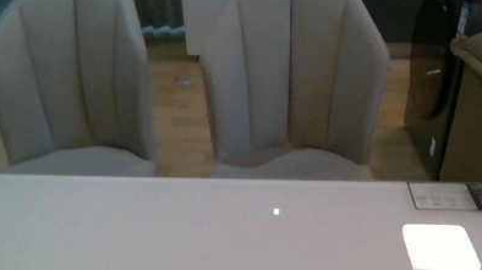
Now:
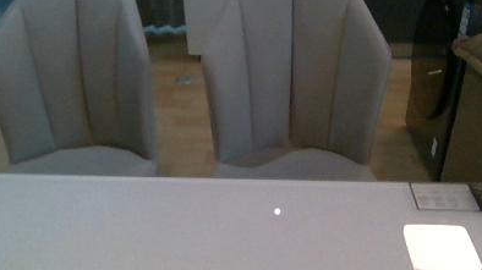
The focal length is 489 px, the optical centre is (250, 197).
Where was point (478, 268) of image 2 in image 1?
[477, 267]
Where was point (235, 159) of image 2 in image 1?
[234, 159]
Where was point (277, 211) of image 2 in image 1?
[276, 212]
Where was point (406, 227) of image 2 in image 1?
[405, 227]
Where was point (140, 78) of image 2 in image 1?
[138, 79]
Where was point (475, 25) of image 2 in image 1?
[473, 24]
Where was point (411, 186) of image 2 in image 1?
[409, 185]
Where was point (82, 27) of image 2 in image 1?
[80, 27]
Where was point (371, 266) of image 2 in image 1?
[369, 266]
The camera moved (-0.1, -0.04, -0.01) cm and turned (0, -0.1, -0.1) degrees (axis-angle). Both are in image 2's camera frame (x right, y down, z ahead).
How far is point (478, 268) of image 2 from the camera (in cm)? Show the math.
In image 1: (477, 267)
Lens distortion: small
With the camera's turn undone = (477, 267) rotated by (0, 0.1, 0.1) degrees = (478, 267)
Parallax in y = 267 - 268 = -1 px, too small to triangulate
Depth by eye ≈ 62.2 cm
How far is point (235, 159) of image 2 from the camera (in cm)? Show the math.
In image 1: (234, 159)
Lens distortion: small
With the camera's turn undone = (234, 159) rotated by (0, 0.1, 0.1) degrees = (235, 159)
Parallax in x = 235 - 235 = 0 px, too small to triangulate
Depth by eye ≈ 143.6 cm
